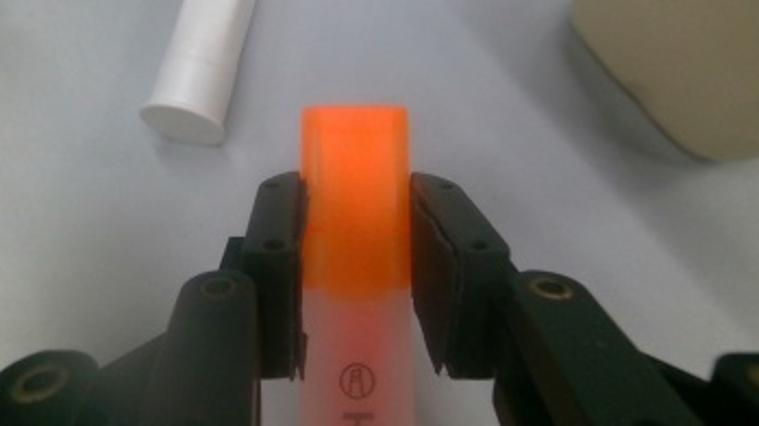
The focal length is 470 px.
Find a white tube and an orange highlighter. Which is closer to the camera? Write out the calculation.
White tube: at (183, 111), depth ≈ 13.9 cm
Orange highlighter: at (355, 385), depth ≈ 7.9 cm
Compare the depths: 7.9 < 13.9
Closer: orange highlighter
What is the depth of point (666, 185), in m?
0.15
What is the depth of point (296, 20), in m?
0.17
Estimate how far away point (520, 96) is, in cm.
16.1
